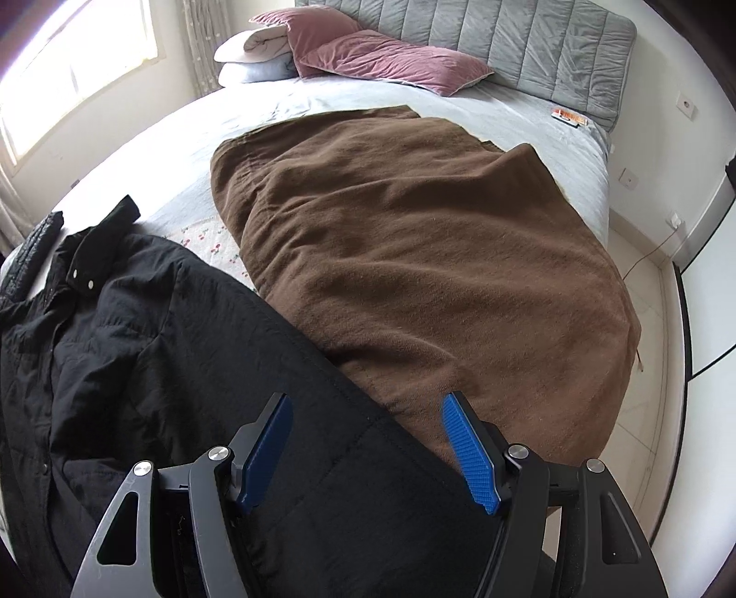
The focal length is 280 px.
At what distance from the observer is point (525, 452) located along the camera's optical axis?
0.070m

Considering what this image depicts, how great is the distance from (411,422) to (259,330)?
11.4cm

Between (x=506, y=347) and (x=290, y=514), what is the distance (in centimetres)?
17.6

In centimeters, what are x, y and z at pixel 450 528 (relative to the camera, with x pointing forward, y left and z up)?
(11.5, -4.2, -10.7)

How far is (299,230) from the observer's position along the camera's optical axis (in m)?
0.231

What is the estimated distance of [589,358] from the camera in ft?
0.560

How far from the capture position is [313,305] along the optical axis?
200 mm

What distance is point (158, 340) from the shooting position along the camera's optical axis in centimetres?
18.1

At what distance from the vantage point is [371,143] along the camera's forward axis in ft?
1.046

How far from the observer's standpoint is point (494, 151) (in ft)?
1.077

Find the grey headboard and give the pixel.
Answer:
(506, 41)

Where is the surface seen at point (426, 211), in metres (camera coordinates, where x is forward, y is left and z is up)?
(0.249, -0.054, 0.105)

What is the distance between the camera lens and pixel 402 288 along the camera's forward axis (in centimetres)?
20.6

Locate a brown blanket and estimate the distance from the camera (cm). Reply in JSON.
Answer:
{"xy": [437, 257], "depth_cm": 22.7}

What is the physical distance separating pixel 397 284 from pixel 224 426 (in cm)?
15.7

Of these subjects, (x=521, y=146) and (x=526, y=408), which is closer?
(x=526, y=408)

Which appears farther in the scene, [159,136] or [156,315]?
[159,136]

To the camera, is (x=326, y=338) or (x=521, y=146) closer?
(x=326, y=338)

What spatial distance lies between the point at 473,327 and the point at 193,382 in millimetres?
205
